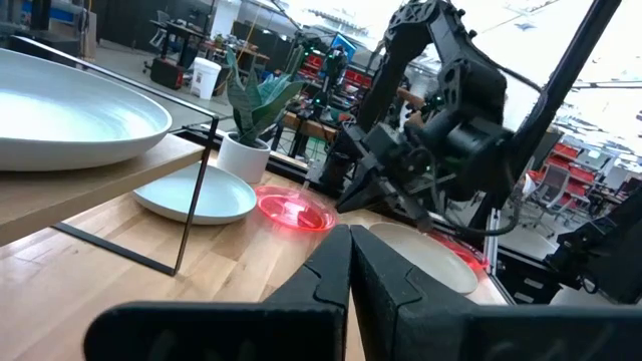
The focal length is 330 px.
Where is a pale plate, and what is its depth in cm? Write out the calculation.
Pixel: (428, 255)
Endpoints: (380, 222), (476, 286)
Size in pixels = √((476 - 380)² + (286 - 222)²) = 115 px
Real size ≈ 19.5 cm
Distance = focal length × real size / size in pixels = 330 × 19.5 / 115 = 56.0 cm
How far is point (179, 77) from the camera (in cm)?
409.8
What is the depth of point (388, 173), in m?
0.432
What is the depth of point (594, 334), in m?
0.036
